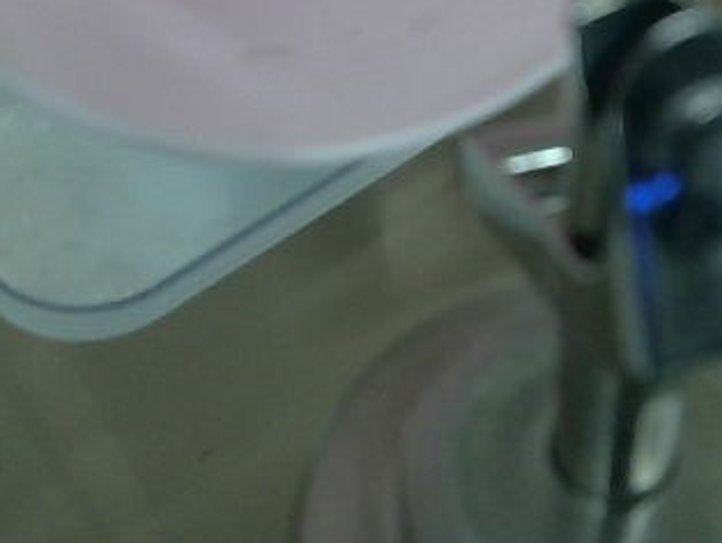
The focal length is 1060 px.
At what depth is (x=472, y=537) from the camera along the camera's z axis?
0.157 m

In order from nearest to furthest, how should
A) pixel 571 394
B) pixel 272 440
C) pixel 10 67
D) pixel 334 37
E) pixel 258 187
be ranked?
pixel 10 67
pixel 334 37
pixel 571 394
pixel 258 187
pixel 272 440

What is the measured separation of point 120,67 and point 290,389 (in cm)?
19.3

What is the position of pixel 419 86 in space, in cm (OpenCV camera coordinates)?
(0.5, -1.7, 9.6)

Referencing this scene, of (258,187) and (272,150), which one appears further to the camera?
(258,187)

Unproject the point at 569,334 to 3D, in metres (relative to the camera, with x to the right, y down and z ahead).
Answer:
(0.026, 0.008, 0.133)

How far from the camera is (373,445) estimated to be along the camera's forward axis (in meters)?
0.174

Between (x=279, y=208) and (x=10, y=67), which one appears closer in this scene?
(x=10, y=67)

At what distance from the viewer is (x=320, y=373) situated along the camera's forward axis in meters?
0.277

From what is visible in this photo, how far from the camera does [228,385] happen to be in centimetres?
26.9

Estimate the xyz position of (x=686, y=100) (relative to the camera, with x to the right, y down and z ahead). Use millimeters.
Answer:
(31, -16, 98)

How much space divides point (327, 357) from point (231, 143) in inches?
7.47

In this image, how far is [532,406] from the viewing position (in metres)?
0.164

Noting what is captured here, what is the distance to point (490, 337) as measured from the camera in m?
0.174

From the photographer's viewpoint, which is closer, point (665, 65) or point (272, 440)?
point (665, 65)

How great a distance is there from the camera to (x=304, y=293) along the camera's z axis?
0.261 metres

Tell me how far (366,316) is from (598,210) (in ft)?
0.543

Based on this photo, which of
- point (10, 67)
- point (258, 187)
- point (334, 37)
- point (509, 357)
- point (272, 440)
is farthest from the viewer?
point (272, 440)

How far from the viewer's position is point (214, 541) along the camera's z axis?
29.9cm

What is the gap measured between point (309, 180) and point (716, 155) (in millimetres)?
107

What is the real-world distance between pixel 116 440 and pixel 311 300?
0.056 m

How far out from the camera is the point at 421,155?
0.249m
